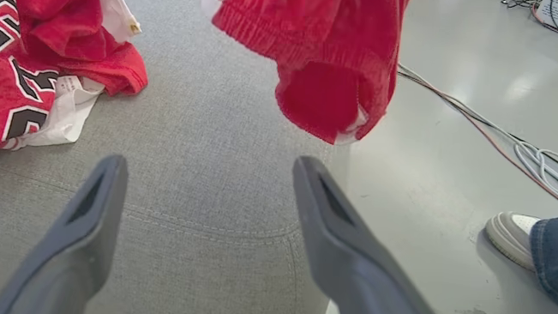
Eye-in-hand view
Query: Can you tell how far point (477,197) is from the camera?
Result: 986mm.
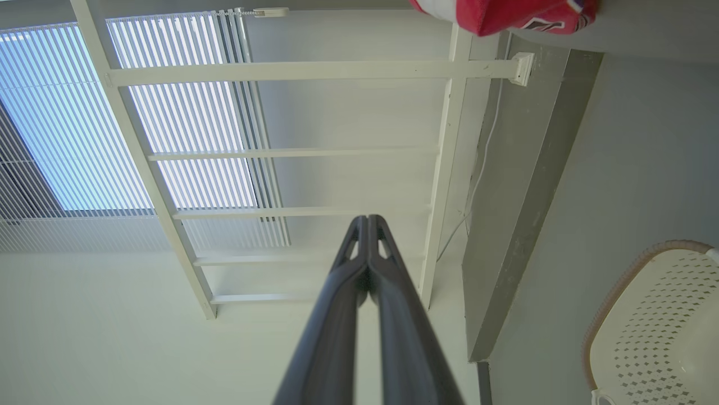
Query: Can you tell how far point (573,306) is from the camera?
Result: 619mm.
